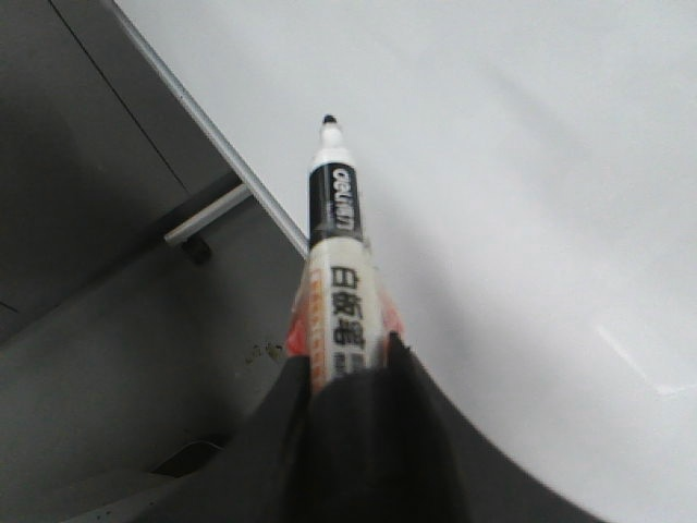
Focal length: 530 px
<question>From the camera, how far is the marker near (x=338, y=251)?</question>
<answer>I'd estimate 12.6cm.</answer>
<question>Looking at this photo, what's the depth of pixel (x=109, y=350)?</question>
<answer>The depth is 118.2cm.</answer>
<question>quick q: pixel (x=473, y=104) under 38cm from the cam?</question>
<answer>Yep.</answer>
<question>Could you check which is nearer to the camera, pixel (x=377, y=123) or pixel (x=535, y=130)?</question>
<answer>It looks like pixel (x=535, y=130) is nearer.</answer>
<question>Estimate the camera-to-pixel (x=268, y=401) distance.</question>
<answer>Estimated at 9.3cm.</answer>
